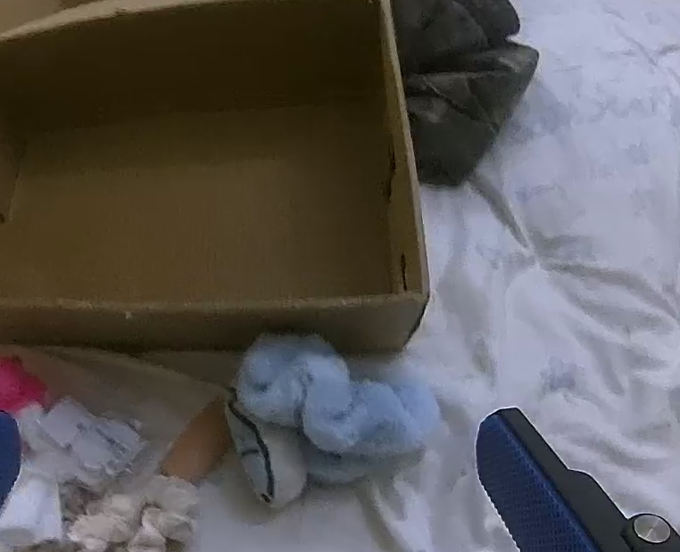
Of the blue sock at <328, 413> and the surface at <191, 432>, the camera is farther from the surface at <191, 432>.
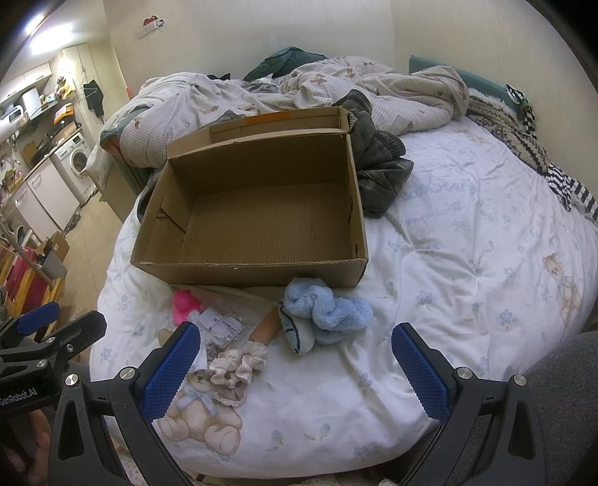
Of the camouflage garment at <381, 171> and the rumpled checked duvet at <374, 86>, the camera is farther from the rumpled checked duvet.
